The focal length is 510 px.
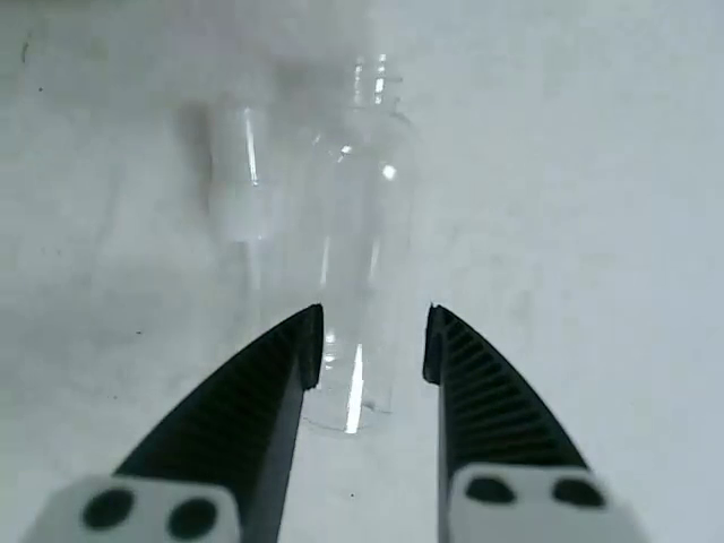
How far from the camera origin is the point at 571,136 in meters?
0.194

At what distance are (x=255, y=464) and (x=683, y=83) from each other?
0.691 feet

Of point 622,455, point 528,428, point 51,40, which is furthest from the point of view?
point 622,455

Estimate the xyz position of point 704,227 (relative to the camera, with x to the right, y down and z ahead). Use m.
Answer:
(0.138, -0.018, 0.213)

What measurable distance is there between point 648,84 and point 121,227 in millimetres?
200

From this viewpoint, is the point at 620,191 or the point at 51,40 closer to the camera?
the point at 51,40

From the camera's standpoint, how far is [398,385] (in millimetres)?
198

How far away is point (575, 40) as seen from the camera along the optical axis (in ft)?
0.618

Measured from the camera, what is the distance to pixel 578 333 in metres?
0.210

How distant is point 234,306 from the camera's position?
0.182 metres

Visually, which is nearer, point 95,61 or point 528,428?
point 528,428

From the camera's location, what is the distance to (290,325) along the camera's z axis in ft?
0.420

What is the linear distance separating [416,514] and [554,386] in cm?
7.8

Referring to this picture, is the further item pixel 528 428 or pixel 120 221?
pixel 120 221

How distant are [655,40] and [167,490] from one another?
219 millimetres

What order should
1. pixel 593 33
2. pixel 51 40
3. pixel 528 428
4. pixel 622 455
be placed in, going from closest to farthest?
pixel 528 428
pixel 51 40
pixel 593 33
pixel 622 455

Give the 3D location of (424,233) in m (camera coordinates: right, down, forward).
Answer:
(0.019, -0.014, 0.189)

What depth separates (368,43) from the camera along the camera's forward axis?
17.4 cm

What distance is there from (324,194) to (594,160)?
0.105m

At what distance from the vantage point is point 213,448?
0.087 meters

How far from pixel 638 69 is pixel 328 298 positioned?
5.76 inches

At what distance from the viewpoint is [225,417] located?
94 millimetres

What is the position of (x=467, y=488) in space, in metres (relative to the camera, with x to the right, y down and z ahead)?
(0.014, 0.032, 0.077)
